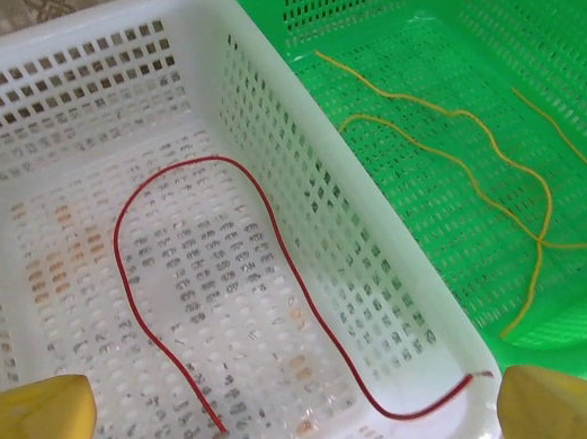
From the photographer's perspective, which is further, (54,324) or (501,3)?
(501,3)

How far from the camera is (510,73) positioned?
405mm

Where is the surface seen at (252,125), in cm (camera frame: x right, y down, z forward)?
(-3.0, -6.8, 32.0)

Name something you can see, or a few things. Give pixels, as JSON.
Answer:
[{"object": "single red wire", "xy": [118, 254]}]

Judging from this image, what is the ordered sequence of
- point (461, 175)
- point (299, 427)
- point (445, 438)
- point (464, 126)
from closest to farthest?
point (445, 438) < point (299, 427) < point (461, 175) < point (464, 126)

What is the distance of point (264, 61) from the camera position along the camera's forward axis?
0.28 m

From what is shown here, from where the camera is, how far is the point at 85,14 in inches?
11.86

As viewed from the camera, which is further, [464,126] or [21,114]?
[464,126]

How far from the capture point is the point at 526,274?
0.32 metres

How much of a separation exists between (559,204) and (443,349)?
0.698ft

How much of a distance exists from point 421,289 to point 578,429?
142 millimetres

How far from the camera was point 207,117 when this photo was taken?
1.240 feet

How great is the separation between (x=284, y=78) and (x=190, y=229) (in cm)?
13.4

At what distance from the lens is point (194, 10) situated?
0.32 m

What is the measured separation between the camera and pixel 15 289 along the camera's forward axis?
31.0cm

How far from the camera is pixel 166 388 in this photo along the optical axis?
0.918 feet

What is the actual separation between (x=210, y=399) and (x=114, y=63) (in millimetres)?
253

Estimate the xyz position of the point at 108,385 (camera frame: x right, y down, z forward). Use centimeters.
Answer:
(-12.1, 10.9, 28.0)
